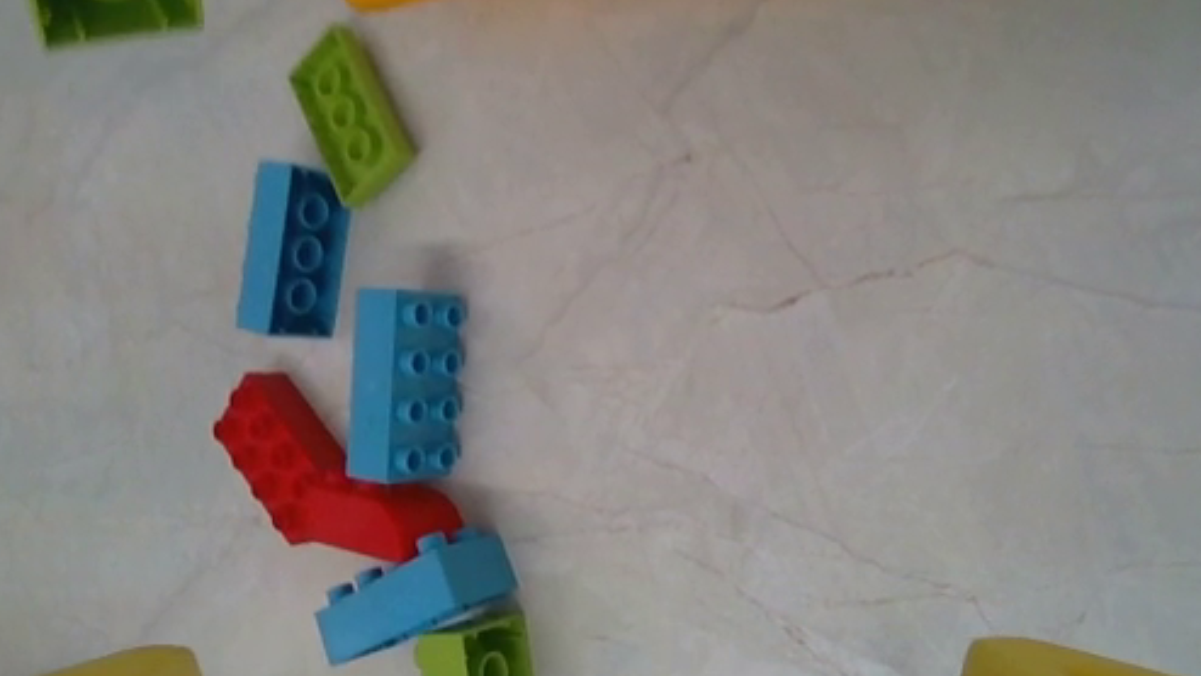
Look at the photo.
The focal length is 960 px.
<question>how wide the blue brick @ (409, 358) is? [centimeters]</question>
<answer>3.6 centimetres.</answer>
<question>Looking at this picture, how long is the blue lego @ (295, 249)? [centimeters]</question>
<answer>6.2 centimetres.</answer>
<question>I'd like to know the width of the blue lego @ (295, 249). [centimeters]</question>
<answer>3.6 centimetres.</answer>
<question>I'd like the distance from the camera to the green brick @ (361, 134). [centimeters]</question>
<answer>34.6 centimetres.</answer>
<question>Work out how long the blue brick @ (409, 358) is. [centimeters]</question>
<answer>6.3 centimetres.</answer>
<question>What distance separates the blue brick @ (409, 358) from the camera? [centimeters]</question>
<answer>30.8 centimetres.</answer>
